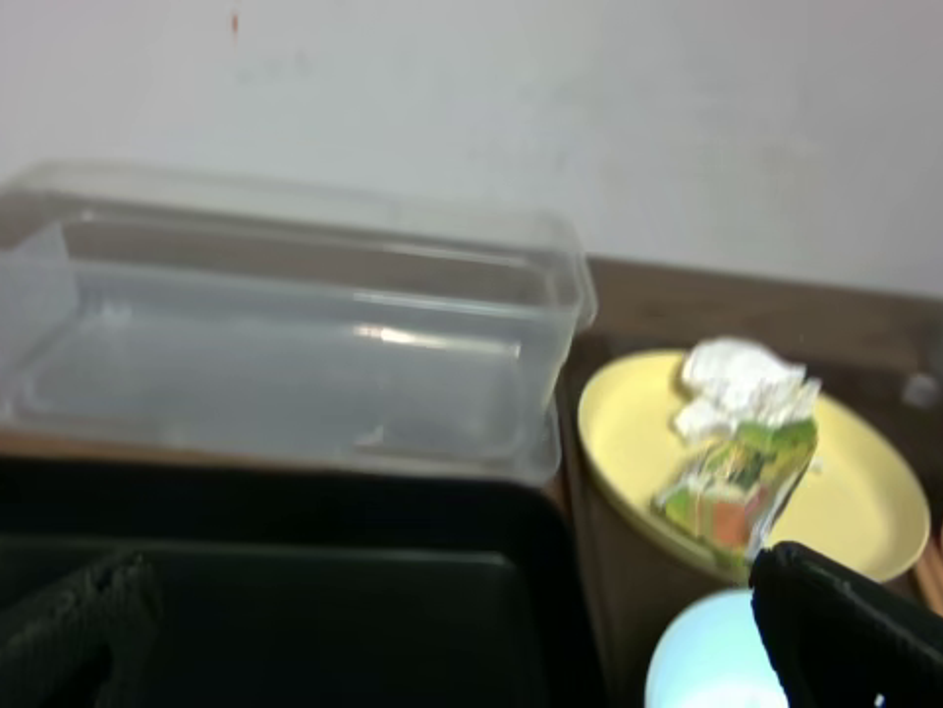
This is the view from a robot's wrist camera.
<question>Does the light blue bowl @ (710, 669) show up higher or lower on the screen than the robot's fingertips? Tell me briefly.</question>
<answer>In the image, the light blue bowl @ (710, 669) appears lower than the robot's fingertips.</answer>
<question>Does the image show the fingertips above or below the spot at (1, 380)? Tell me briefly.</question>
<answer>In the image, the fingertips are below the spot at (1, 380).</answer>
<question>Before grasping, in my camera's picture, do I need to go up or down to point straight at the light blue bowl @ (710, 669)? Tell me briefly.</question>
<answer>Down, as the camera sees it.</answer>
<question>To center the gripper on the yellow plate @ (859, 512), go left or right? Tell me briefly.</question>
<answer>It's right for the yellow plate @ (859, 512).</answer>
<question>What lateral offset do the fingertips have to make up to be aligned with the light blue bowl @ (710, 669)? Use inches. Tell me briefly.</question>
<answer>From here, 3.9 inches to the right.</answer>
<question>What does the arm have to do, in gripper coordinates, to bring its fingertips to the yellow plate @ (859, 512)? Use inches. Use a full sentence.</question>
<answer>It's 8.9 inches to the right, 6.3 inches down and 8.1 inches forward in the gripper's frame.</answer>
